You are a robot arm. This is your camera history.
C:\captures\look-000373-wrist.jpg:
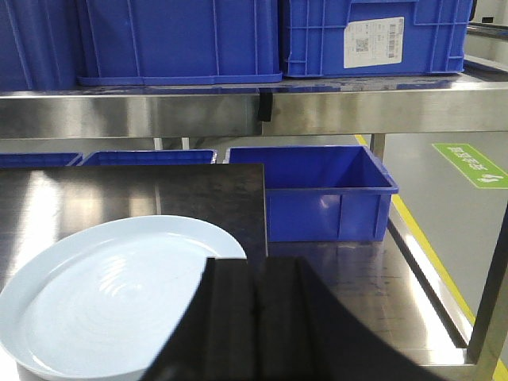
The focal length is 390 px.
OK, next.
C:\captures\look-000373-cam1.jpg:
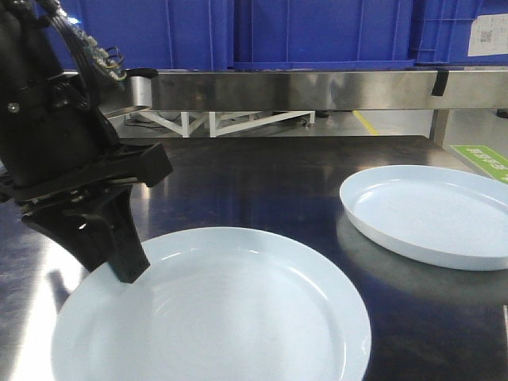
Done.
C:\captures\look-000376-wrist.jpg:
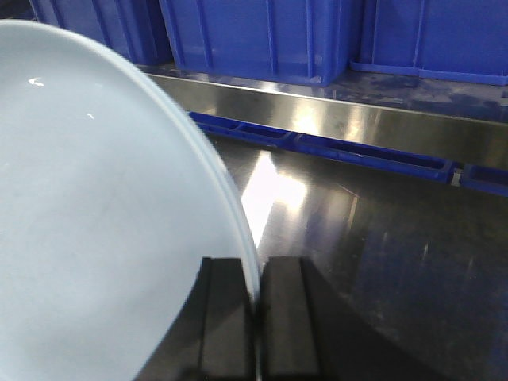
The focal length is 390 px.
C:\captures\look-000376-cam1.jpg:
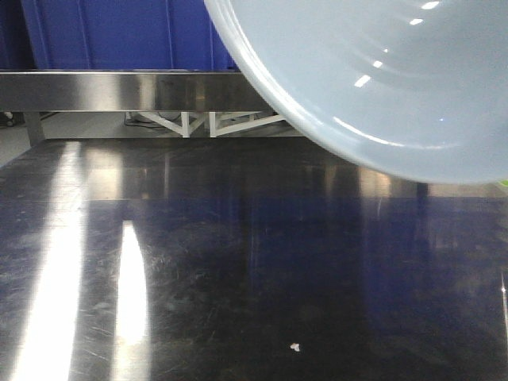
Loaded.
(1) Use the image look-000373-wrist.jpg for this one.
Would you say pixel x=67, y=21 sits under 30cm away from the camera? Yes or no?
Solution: No
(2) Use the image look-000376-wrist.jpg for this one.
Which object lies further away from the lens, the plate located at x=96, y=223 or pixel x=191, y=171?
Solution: The plate located at x=96, y=223
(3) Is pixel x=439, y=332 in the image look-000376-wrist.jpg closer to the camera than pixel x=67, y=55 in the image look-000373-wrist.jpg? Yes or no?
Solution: Yes
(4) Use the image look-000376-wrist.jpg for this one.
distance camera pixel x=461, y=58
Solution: 53.5cm
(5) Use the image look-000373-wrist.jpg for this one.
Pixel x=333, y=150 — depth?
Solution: 133.6cm
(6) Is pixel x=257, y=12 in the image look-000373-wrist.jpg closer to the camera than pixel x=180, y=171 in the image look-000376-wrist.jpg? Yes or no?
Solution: No
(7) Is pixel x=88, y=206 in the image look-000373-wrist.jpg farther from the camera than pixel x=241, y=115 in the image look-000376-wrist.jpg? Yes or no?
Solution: No
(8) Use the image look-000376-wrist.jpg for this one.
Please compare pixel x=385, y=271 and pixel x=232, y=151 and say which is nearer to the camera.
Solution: Pixel x=385, y=271
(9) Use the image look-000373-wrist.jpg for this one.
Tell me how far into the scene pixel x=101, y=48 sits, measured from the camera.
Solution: 65.3cm
